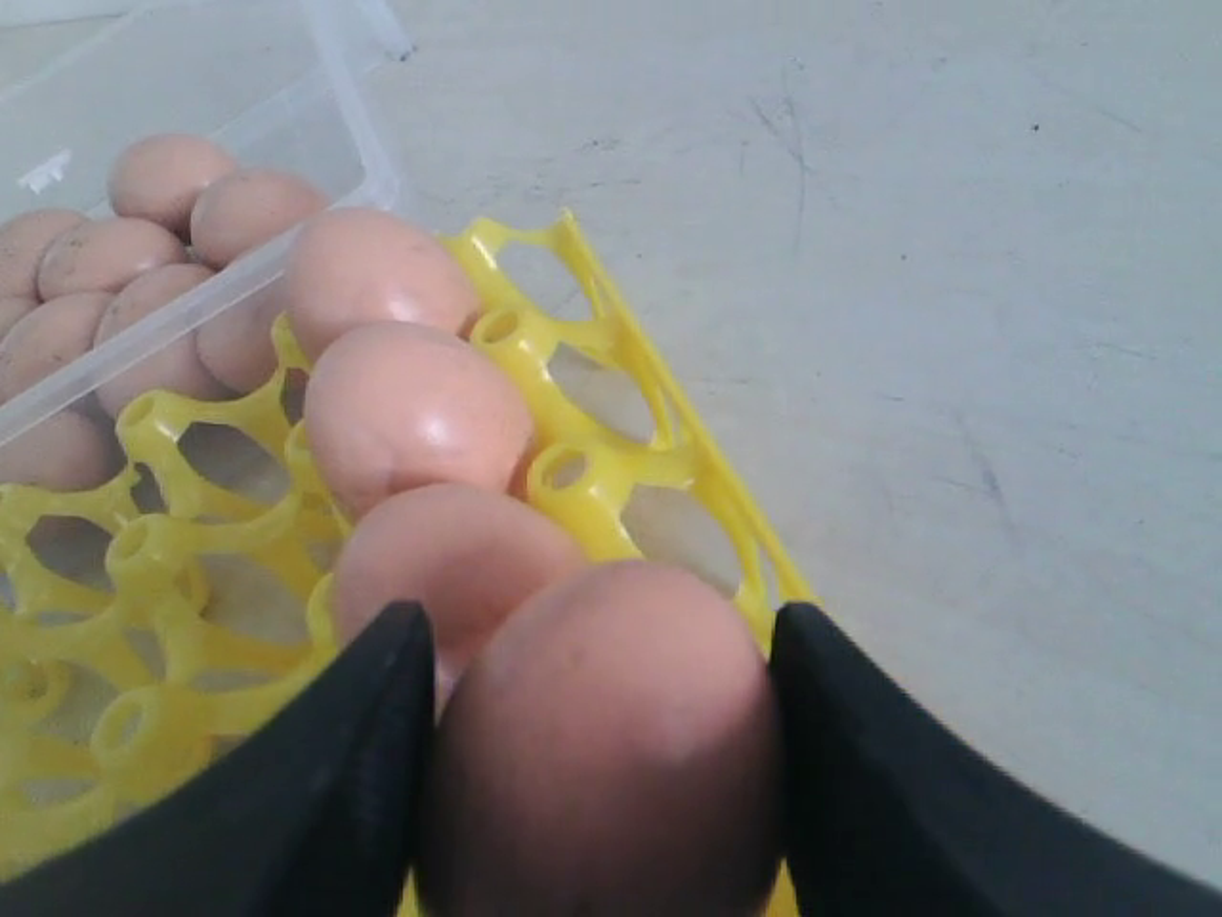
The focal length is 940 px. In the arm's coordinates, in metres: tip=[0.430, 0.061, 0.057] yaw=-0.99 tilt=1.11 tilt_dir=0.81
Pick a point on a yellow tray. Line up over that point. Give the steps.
Yellow tray: pixel (163, 619)
Where the gripper would land: (603, 669)
Error right in the image ≈ -0.122 m
Error up in the image ≈ 0.050 m
Image right, in the arm's axes = (cos(yaw), sin(yaw)) = (cos(-0.99), sin(-0.99)) = (0.549, -0.836)
Image up, in the arm's axes = (-sin(yaw), cos(yaw)) = (0.836, 0.549)
Move = error right * image right + error up * image up = -0.122 * (0.549, -0.836) + 0.050 * (0.836, 0.549) = (-0.025, 0.129) m
Target = tip + move = (0.430, 0.061) + (-0.025, 0.129) = (0.405, 0.190) m
Length of the move = sqrt((-0.025)^2 + 0.129^2) = 0.131 m
Lined up before moving (within 0.02 m)? 0.131 >= 0.02, so no
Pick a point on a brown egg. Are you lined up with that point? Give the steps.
Brown egg: pixel (409, 409)
Where the gripper would land: (603, 669)
Error right in the image ≈ -0.040 m
Error up in the image ≈ 0.060 m
Image right, in the arm's axes = (cos(yaw), sin(yaw)) = (cos(-0.99), sin(-0.99)) = (0.549, -0.836)
Image up, in the arm's axes = (-sin(yaw), cos(yaw)) = (0.836, 0.549)
Move = error right * image right + error up * image up = -0.040 * (0.549, -0.836) + 0.060 * (0.836, 0.549) = (0.028, 0.066) m
Target = tip + move = (0.430, 0.061) + (0.028, 0.066) = (0.458, 0.127) m
Length of the move = sqrt(0.028^2 + 0.066^2) = 0.072 m
Lined up (within 0.02 m)? 0.072 >= 0.02, so no
